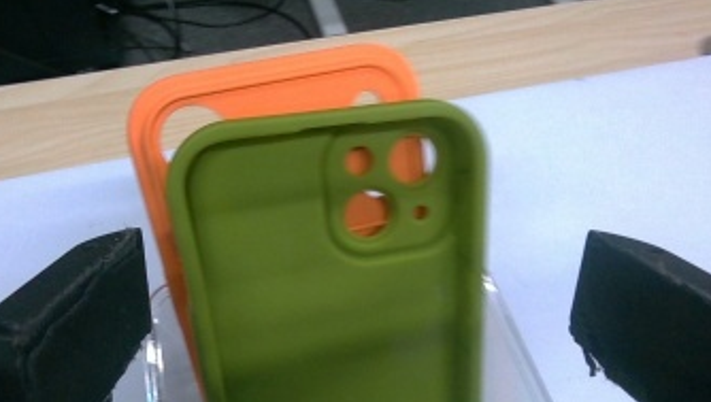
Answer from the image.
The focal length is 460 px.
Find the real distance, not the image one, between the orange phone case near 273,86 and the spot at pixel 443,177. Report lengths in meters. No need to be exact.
I'd say 0.05 m.

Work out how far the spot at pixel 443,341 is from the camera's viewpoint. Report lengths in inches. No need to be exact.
That's 5 in.

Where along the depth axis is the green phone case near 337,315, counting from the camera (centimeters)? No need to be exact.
The camera is 13 cm from the green phone case near 337,315.

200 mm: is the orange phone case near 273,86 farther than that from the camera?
Nope.

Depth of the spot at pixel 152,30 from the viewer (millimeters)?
Roughly 1305 mm from the viewpoint.

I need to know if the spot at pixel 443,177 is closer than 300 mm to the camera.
Yep.

